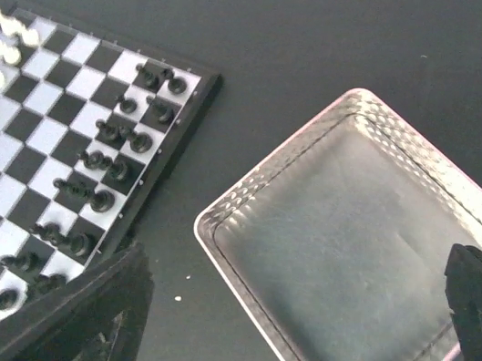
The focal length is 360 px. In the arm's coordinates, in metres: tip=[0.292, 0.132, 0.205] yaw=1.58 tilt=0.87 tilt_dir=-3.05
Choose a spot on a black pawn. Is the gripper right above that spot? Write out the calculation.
Black pawn: pixel (177, 85)
Going straight down, the gripper lands at: (320, 287)
Error right in the image ≈ -0.126 m
Error up in the image ≈ 0.174 m
Image right, in the arm's axes = (cos(yaw), sin(yaw)) = (cos(1.58), sin(1.58)) = (-0.009, 1.000)
Image up, in the arm's axes = (-sin(yaw), cos(yaw)) = (-1.000, -0.009)
Move = error right × image right + error up × image up = -0.126 × (-0.009, 1.000) + 0.174 × (-1.000, -0.009) = (-0.173, -0.128) m
New position = tip + move = (0.292, 0.132) + (-0.173, -0.128) = (0.119, 0.004) m
Length of the move = √((-0.173)² + (-0.128)²) = 0.215 m
Lined up (within 0.02 m)? 0.215 ≥ 0.02, so no
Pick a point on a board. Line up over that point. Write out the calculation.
Board: pixel (67, 83)
Going straight down, the gripper lands at: (320, 287)
Error right in the image ≈ -0.249 m
Error up in the image ≈ 0.189 m
Image right, in the arm's axes = (cos(yaw), sin(yaw)) = (cos(1.58), sin(1.58)) = (-0.009, 1.000)
Image up, in the arm's axes = (-sin(yaw), cos(yaw)) = (-1.000, -0.009)
Move = error right × image right + error up × image up = -0.249 × (-0.009, 1.000) + 0.189 × (-1.000, -0.009) = (-0.187, -0.251) m
New position = tip + move = (0.292, 0.132) + (-0.187, -0.251) = (0.105, -0.119) m
Length of the move = √((-0.187)² + (-0.251)²) = 0.313 m
Already lined up (within 0.02 m)? 0.313 ≥ 0.02, so no
